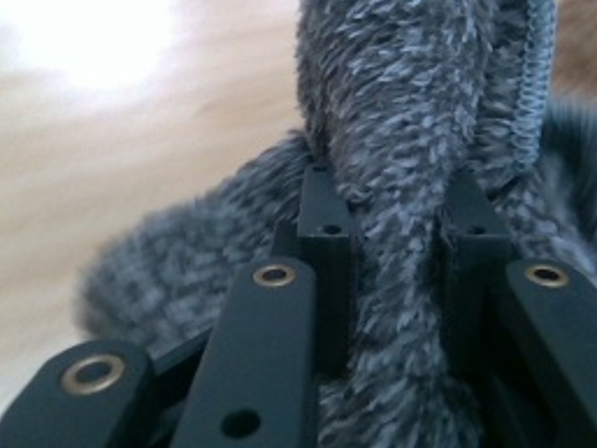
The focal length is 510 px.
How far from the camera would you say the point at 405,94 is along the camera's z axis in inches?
3.75

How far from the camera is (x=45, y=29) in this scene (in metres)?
0.248

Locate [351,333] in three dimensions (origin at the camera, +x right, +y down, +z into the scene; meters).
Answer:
(0.009, 0.019, 0.088)

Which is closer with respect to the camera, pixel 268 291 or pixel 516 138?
pixel 268 291

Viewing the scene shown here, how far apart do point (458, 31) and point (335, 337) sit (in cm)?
6.4

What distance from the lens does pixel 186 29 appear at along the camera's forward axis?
26.7 centimetres

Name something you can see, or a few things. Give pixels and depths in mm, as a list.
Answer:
- grey hat [405, 105]: 95 mm

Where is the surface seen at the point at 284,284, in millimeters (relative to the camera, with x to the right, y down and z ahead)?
(-2, 9, 76)

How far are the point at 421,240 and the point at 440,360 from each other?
21 mm

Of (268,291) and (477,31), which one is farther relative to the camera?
(477,31)

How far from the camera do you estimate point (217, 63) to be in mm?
257

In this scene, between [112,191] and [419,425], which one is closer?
[419,425]

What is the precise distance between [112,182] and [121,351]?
0.151 metres

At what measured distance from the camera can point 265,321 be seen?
0.068m

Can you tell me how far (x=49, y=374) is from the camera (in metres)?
0.064

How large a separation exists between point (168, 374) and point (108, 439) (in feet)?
0.061

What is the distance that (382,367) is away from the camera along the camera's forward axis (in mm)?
84

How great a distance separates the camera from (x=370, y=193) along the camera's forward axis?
0.308 feet
